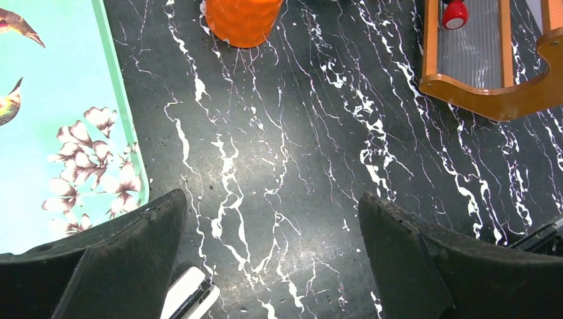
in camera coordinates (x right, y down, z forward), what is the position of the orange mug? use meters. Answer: (-0.039, -0.159, 0.319)
